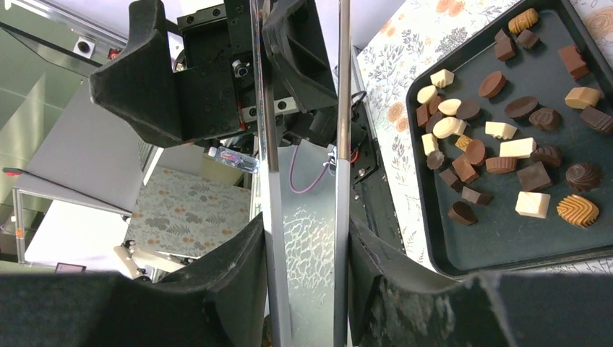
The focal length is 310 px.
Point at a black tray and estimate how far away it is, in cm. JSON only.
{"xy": [512, 241], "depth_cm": 35.8}
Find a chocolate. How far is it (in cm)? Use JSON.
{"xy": [584, 173], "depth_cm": 30.7}
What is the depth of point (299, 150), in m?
0.899
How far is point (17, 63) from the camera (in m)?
2.645
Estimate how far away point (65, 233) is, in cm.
262.6
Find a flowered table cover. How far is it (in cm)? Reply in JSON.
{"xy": [431, 25], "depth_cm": 59.0}
